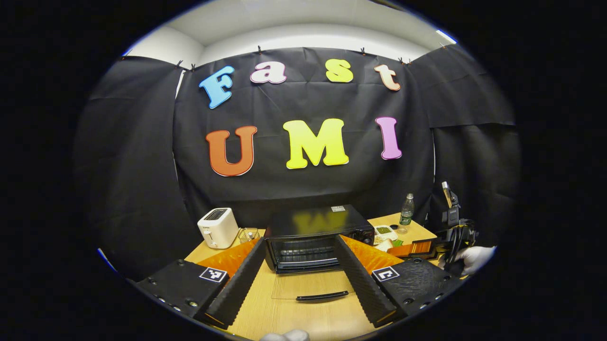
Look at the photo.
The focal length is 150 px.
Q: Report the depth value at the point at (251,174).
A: 29 inches
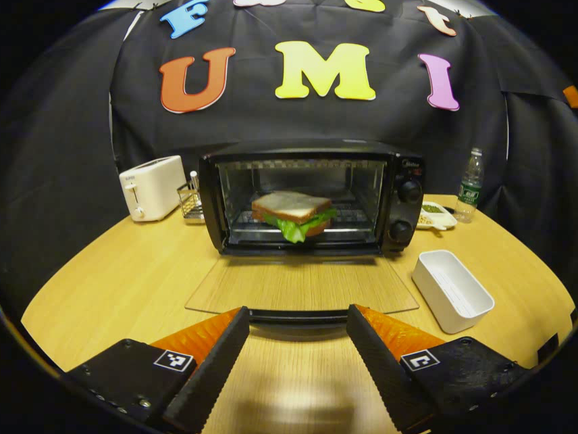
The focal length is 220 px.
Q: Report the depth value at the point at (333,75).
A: 21 inches
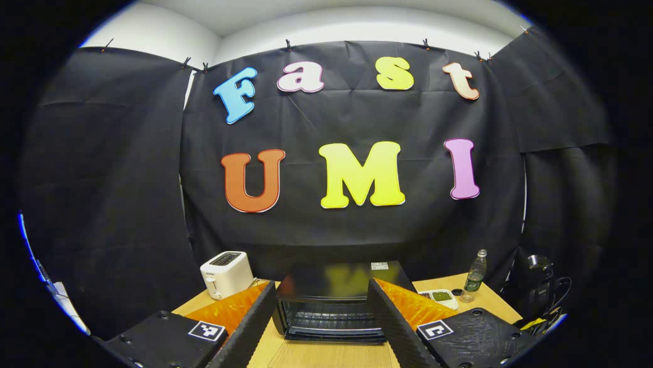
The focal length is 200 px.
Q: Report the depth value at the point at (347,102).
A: 32 inches
